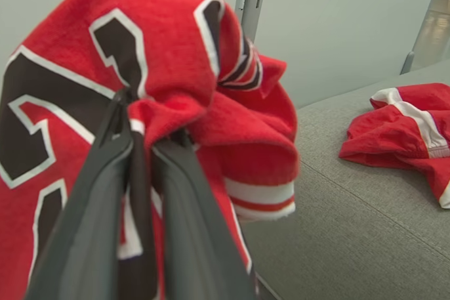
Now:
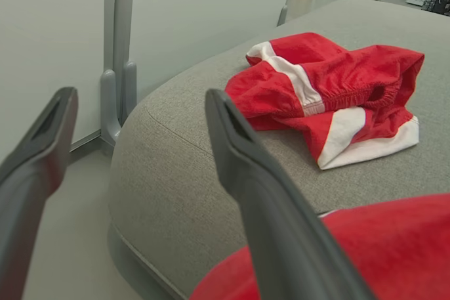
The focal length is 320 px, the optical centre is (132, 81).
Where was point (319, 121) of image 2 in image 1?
[443, 163]
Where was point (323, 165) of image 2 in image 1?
[444, 204]
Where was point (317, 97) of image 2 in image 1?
[443, 142]
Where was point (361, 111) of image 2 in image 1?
out of view
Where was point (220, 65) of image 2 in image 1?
[342, 106]
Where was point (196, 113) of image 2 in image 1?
[319, 145]
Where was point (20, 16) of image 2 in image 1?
hidden
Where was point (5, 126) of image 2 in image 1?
hidden
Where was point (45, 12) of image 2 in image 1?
hidden
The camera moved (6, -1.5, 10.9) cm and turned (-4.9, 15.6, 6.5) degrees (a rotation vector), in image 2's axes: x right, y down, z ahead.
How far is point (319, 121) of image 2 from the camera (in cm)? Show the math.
Match in image 1: (443, 163)
Lens distortion: too large to triangulate
Depth ≈ 31.9 cm
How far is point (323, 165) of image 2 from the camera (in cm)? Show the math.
Match in image 1: (444, 204)
Lens distortion: too large to triangulate
Depth ≈ 31.2 cm
